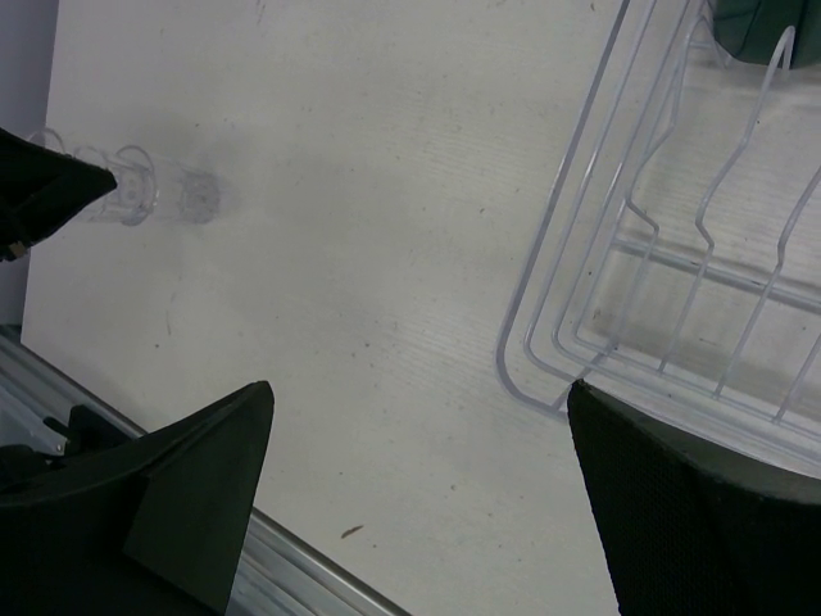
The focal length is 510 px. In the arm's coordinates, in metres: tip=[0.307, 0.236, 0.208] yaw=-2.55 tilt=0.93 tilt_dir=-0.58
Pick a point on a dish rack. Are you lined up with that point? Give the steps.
Dish rack: pixel (577, 308)
Spot straight below the gripper: (560, 331)
Offset right in the picture ~ 0.011 m
Offset up in the picture ~ 0.014 m
Picture right, in the arm's axes = (cos(yaw), sin(yaw)) = (cos(-2.55), sin(-2.55)) = (-0.830, -0.558)
Picture up, in the arm's axes = (-sin(yaw), cos(yaw)) = (0.558, -0.830)
Move = offset right * picture right + offset up * picture up = 0.011 * (-0.830, -0.558) + 0.014 * (0.558, -0.830) = (-0.001, -0.018) m
Goal = tip + move = (0.307, 0.236) + (-0.001, -0.018) = (0.306, 0.218) m
Length of the move = sqrt((-0.001)**2 + (-0.018)**2) = 0.018 m
Lined up (within 0.02 m)? 0.018 < 0.02, so yes
